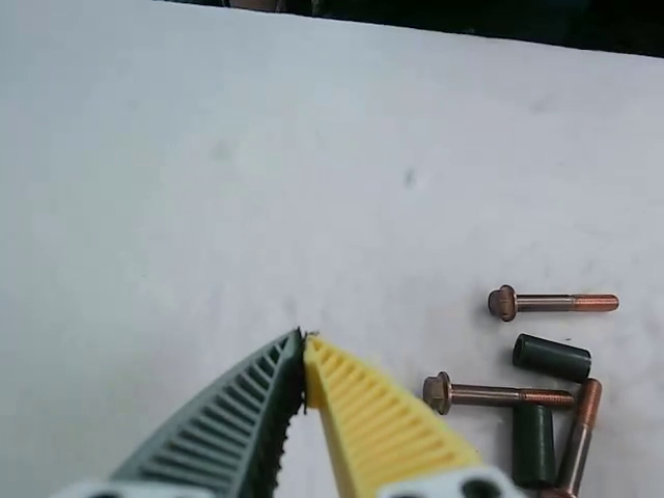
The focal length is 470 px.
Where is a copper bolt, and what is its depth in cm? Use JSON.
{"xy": [503, 303], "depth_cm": 25.2}
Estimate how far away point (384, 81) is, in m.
0.39
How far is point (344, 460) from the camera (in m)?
0.09
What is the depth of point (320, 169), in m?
0.33
